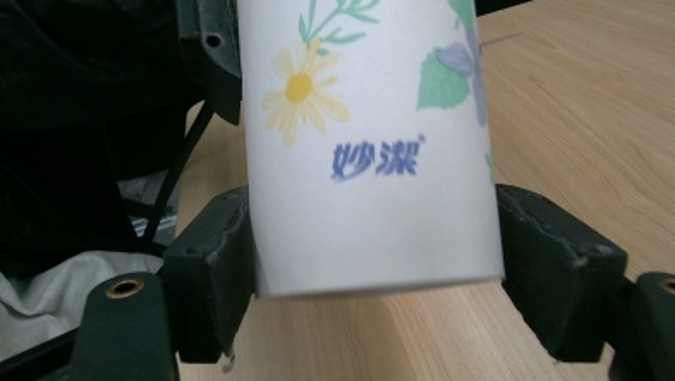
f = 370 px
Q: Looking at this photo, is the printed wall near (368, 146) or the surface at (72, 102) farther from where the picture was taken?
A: surface at (72, 102)
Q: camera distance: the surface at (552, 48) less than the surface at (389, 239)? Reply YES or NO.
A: NO.
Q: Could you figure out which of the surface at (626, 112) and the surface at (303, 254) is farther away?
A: surface at (626, 112)
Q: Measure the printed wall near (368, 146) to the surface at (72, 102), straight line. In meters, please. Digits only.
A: 0.302
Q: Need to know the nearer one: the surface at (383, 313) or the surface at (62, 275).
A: surface at (383, 313)
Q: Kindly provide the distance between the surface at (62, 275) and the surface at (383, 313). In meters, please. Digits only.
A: 0.239
